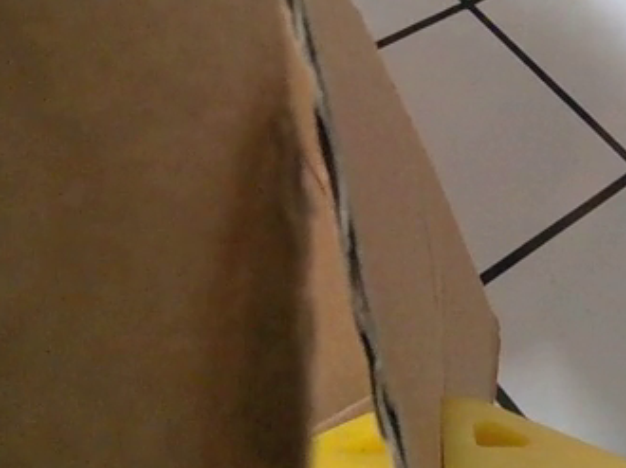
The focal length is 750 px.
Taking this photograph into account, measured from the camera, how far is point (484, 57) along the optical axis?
0.286 metres

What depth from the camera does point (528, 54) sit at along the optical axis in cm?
28.8

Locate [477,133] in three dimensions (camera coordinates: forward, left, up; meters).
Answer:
(0.267, -0.060, 0.037)

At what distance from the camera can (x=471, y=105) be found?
27.4 cm

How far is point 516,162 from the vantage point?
0.858 ft

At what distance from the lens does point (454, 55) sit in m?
0.285

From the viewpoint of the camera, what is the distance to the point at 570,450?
0.075 m

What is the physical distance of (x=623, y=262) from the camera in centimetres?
24.3

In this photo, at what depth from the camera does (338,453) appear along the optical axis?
0.078m

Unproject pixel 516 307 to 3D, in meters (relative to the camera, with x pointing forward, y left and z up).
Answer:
(0.233, -0.064, -0.023)

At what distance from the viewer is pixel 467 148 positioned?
263 millimetres

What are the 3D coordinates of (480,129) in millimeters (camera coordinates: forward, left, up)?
(268, -62, 38)
